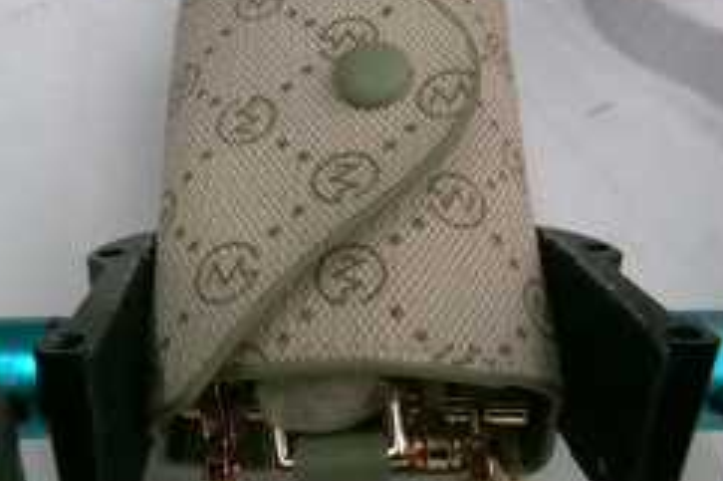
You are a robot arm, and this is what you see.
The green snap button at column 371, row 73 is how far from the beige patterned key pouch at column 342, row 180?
around 0.016 m
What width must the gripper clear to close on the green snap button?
around 0.011 m
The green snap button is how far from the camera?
around 0.089 m
